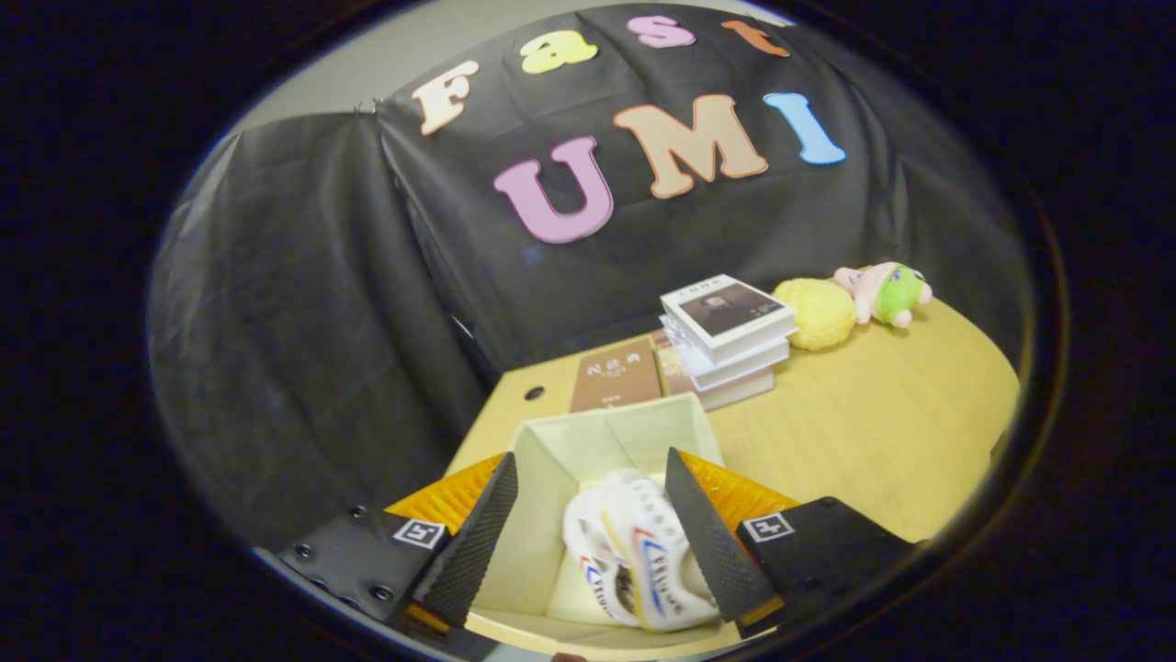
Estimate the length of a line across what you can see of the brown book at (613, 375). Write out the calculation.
True span: about 15.5 cm
Opposite edges: (575, 383), (656, 367)
Span in the image = sqrt((656 - 575)^2 + (383 - 367)^2) = 83 px
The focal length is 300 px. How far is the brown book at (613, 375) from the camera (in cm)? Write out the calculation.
Distance from the camera = focal length * true span / span in the image = 300 * 15.5 / 83 = 56.0 cm
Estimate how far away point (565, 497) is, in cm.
32.2
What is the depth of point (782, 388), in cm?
39.4
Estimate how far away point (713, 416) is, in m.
0.403
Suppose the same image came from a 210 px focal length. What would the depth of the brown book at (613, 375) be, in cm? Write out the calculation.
Distance from the camera = focal length * true span / span in the image = 210 * 15.5 / 83 = 39.2 cm
